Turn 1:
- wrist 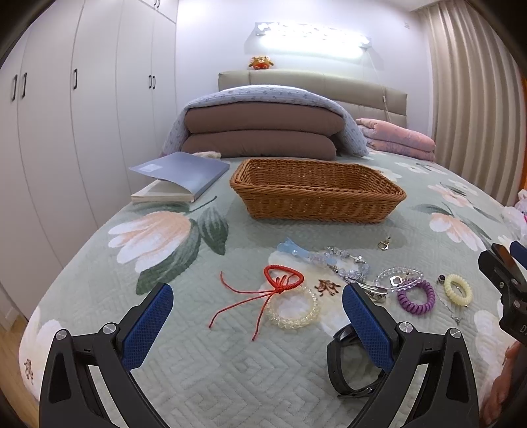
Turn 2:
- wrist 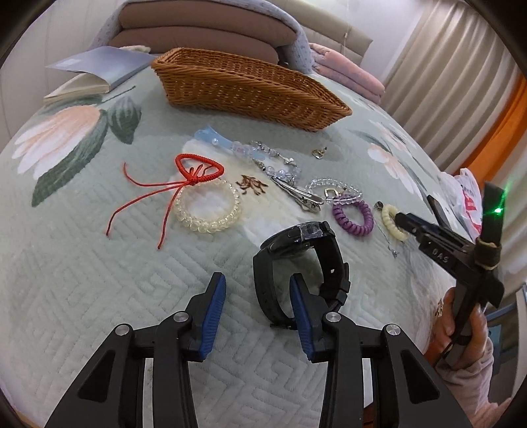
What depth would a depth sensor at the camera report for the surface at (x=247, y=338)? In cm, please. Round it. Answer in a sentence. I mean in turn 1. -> The distance from the camera to the surface at (x=247, y=338) is 15 cm.
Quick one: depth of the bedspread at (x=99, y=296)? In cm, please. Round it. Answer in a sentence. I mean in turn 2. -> The scene depth at the bedspread at (x=99, y=296) is 9 cm.
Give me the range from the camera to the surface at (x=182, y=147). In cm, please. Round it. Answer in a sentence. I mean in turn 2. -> Seen from the camera, the surface at (x=182, y=147) lies at a depth of 18 cm.
